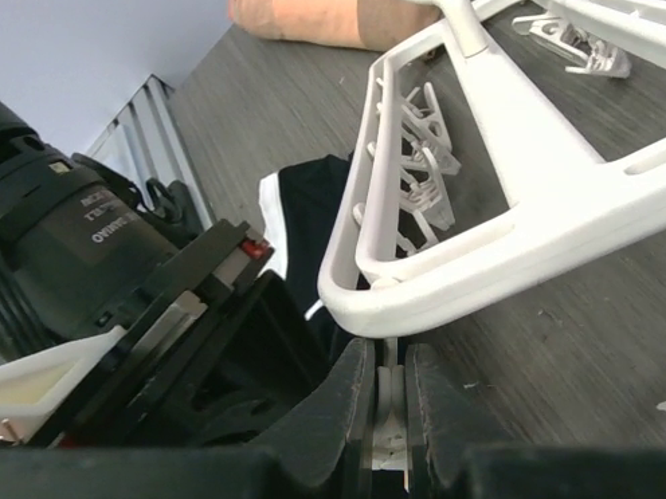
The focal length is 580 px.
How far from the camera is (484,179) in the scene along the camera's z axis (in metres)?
0.342

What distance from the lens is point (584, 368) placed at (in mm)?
281

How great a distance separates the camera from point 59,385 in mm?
126

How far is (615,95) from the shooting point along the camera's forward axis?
0.329 m

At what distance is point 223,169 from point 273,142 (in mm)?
64

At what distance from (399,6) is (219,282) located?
338mm

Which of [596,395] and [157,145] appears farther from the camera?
[157,145]

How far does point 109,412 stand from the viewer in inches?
5.51

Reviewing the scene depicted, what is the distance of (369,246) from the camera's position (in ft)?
0.516

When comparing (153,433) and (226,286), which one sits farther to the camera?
(226,286)

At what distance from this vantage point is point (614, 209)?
116mm

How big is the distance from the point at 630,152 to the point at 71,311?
0.287 metres

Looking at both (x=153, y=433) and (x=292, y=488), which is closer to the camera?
(x=292, y=488)

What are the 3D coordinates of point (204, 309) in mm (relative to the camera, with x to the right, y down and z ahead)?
(-34, 16, 159)

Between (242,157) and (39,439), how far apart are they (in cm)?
44.5

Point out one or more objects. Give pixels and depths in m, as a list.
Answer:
- clip (386, 392): 0.126 m

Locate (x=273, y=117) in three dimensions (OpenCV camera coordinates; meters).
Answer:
(-0.052, -0.119, 0.546)

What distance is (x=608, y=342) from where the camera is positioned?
278mm
